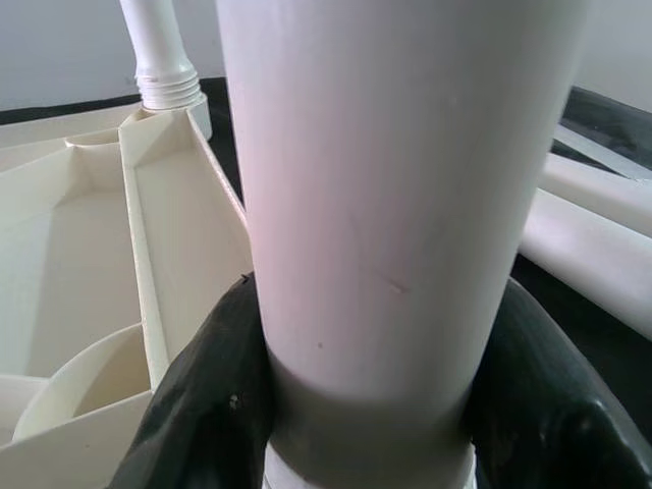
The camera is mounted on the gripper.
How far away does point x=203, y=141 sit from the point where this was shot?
Looks like 31.1 centimeters.
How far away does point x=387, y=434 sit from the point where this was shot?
Looks like 6.3 centimeters.
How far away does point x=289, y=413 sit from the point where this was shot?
Looks like 6.8 centimeters.
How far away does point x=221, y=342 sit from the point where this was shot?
Looks like 6.4 centimeters.
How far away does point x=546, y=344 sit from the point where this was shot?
Looks like 6.1 centimeters.
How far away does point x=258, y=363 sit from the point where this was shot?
Looks like 6.3 centimeters.
